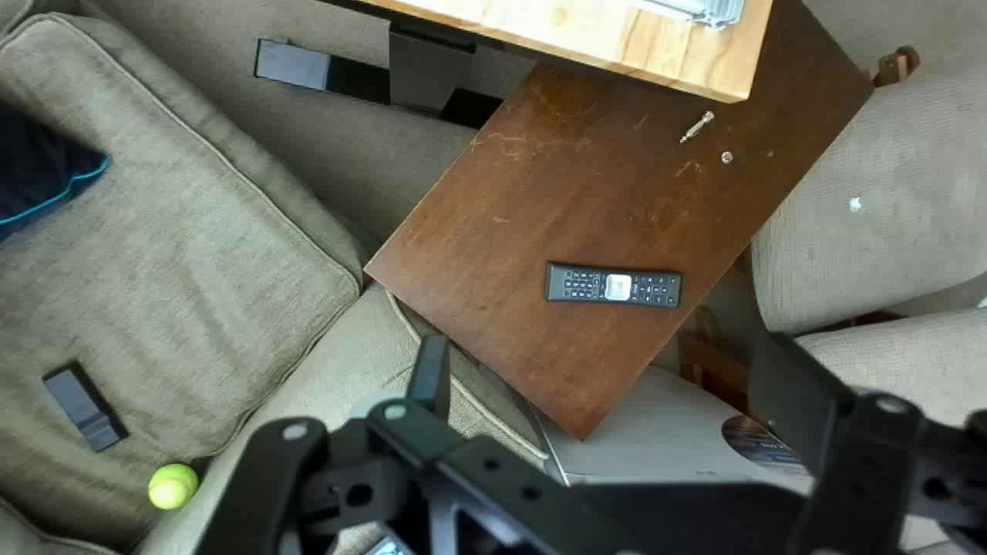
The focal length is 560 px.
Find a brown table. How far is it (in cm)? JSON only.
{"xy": [555, 208], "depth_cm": 76.4}
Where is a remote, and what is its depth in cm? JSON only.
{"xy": [613, 286], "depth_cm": 78.4}
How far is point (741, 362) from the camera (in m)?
1.246
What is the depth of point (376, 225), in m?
1.234
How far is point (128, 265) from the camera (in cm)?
77.4
